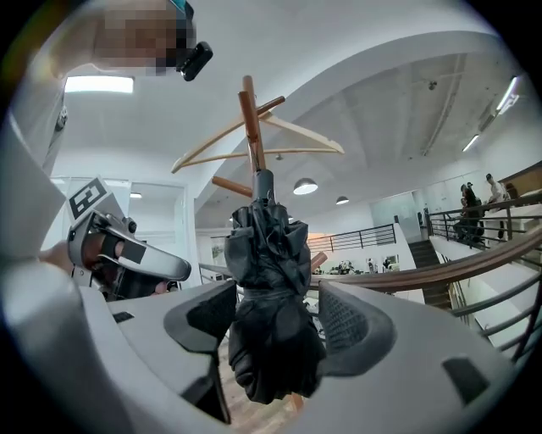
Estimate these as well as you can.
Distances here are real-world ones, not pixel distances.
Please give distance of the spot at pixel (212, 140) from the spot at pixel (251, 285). around 30.9 centimetres
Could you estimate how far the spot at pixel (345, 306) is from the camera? around 6.1 centimetres
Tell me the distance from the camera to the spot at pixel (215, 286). around 8.4 centimetres
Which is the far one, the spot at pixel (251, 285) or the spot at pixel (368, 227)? the spot at pixel (368, 227)
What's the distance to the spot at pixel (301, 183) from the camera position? around 263.6 centimetres
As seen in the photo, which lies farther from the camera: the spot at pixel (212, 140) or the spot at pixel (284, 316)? the spot at pixel (212, 140)
